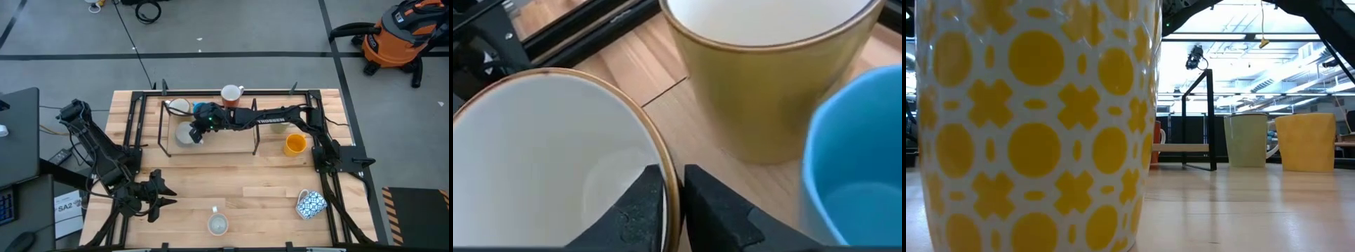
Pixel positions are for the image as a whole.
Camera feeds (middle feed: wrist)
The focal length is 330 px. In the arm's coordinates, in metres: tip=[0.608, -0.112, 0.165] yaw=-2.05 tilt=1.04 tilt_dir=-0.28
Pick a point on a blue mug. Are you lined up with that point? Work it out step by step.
Blue mug: pixel (892, 169)
Where the gripper would land, going straight down: (676, 176)
Offset right in the image ≈ 0.095 m
Offset up in the image ≈ 0.031 m
Image right, in the arm's axes = (cos(yaw), sin(yaw)) = (cos(-2.05), sin(-2.05)) = (-0.461, -0.887)
Image up, in the arm's axes = (-sin(yaw), cos(yaw)) = (0.887, -0.461)
Move = offset right × image right + offset up × image up = 0.095 × (-0.461, -0.887) + 0.031 × (0.887, -0.461) = (-0.016, -0.099) m
New position = tip + move = (0.608, -0.112) + (-0.016, -0.099) = (0.592, -0.211) m
Distance to move = √((-0.016)² + (-0.099)²) = 0.100 m
Lined up (within 0.02 m)? 0.100 ≥ 0.02, so no
